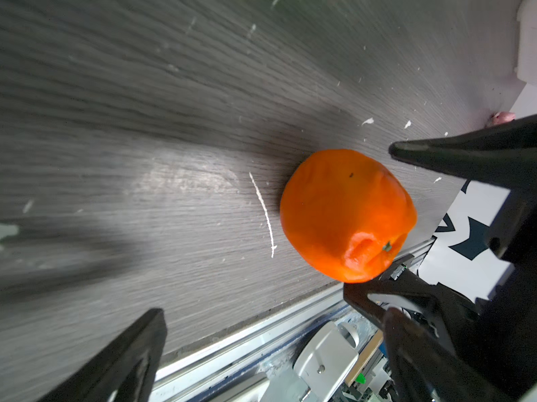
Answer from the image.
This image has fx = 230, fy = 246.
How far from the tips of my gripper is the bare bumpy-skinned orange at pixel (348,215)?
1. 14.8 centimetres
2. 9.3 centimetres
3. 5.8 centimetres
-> 3. 5.8 centimetres
